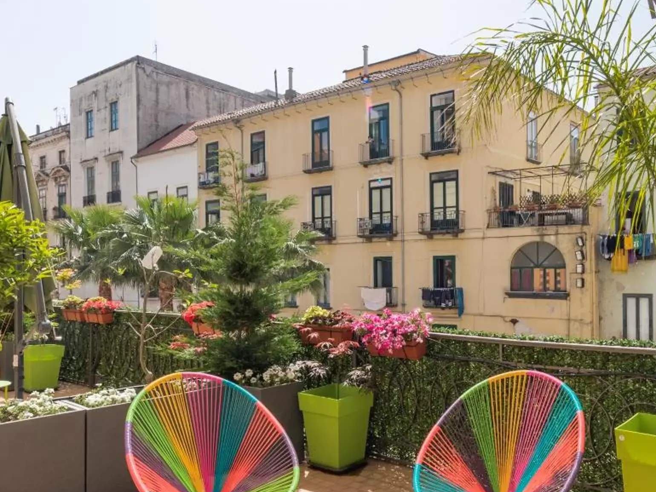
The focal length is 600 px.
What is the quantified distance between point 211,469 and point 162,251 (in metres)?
5.41

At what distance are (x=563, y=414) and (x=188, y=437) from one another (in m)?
2.08

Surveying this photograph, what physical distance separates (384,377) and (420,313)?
0.70m

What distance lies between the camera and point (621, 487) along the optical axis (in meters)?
3.60

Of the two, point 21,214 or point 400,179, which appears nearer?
point 21,214

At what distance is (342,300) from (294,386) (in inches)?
604

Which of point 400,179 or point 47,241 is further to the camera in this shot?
point 400,179

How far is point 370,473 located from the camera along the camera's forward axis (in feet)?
15.4

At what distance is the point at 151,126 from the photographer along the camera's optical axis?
1076 inches

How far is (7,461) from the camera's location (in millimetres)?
3638

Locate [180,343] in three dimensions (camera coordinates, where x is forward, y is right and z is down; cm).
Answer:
(591, -142, 97)

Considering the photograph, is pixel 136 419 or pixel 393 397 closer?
pixel 136 419

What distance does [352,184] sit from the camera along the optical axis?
20568 millimetres

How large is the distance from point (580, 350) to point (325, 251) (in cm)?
1728

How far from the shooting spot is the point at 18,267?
430 centimetres

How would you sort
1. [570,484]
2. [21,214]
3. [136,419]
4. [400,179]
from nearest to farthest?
[570,484] < [136,419] < [21,214] < [400,179]

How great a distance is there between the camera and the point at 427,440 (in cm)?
304

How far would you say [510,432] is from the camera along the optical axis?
10.8 ft

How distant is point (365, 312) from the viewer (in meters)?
4.80

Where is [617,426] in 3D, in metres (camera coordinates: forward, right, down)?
(3.51, 1.77, 1.10)

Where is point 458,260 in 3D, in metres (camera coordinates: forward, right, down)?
(17.96, 3.93, 0.45)

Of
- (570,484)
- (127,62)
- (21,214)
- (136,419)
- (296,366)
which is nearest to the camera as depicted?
(570,484)

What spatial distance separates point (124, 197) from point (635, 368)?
85.6 ft
